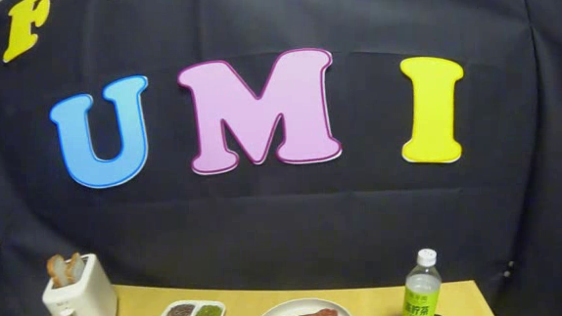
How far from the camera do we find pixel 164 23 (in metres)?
0.718

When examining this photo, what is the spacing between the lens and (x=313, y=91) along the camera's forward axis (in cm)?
71.6

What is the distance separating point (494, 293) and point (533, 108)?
0.652 meters

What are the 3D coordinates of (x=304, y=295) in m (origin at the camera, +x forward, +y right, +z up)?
(0.652, 0.053, -0.350)

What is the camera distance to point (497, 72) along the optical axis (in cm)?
67.0

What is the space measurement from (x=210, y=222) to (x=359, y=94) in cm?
50.1

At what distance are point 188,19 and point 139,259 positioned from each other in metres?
0.749

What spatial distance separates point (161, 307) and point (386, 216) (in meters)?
0.614

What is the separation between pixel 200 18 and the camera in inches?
27.98

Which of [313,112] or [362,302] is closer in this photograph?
[362,302]

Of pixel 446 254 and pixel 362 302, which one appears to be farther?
pixel 446 254

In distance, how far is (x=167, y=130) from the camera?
0.749 metres

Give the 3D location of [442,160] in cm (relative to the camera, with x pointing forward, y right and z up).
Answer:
(71.5, 38.7, 1.0)

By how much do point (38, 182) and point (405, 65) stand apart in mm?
1078

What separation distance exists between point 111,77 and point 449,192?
924 mm

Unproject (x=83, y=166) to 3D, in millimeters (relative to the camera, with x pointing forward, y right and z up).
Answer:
(776, -543, 7)

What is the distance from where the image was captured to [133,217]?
78.7 centimetres

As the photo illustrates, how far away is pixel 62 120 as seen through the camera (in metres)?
0.762

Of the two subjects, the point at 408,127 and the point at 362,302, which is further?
the point at 408,127

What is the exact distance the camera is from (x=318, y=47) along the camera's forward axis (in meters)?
0.703

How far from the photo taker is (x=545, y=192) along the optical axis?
0.636m
